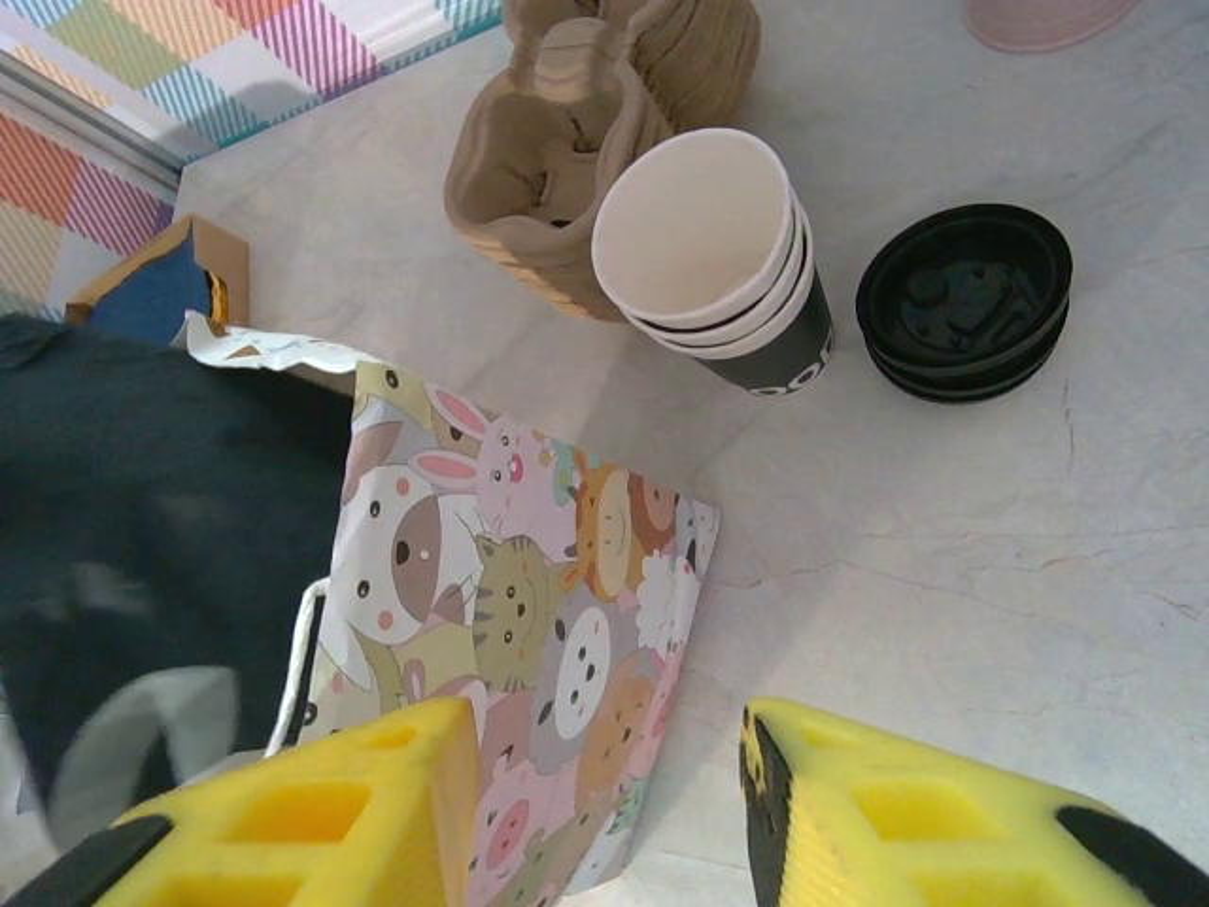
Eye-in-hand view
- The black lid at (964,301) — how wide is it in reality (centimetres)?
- 9.1 centimetres
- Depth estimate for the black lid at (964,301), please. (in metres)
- 0.353 metres
